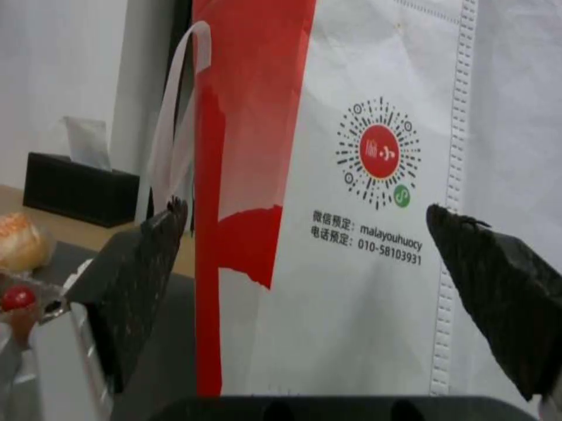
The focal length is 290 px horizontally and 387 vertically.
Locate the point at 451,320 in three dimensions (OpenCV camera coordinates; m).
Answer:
(0.087, 0.042, 0.146)

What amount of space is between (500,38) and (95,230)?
2.391 feet

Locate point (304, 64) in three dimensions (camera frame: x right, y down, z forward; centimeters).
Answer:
(1.2, -6.0, 15.5)

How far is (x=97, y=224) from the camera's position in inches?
26.40

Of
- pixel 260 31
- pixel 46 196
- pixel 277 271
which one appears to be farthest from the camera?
pixel 46 196

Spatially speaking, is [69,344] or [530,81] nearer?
[69,344]

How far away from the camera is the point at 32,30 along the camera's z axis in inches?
28.74

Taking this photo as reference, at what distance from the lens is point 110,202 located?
673mm

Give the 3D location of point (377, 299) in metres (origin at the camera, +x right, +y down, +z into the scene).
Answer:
(0.048, 0.034, 0.144)

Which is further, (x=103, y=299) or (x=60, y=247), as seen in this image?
(x=60, y=247)

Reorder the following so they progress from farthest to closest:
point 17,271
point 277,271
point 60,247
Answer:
point 60,247 > point 17,271 > point 277,271

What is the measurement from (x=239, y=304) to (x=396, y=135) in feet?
0.356

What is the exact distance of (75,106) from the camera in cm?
74.2

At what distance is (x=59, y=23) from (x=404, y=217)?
0.938 metres

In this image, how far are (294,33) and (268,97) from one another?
0.098 ft

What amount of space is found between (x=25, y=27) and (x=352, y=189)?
3.190ft

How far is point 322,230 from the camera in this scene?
146 millimetres

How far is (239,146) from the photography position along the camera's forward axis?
0.554 ft

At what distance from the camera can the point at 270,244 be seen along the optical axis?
0.147m

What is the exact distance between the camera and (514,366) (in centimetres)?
7.9

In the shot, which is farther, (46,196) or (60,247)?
(46,196)

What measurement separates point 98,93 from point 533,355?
0.901 m

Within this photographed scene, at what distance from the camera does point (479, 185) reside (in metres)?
0.154
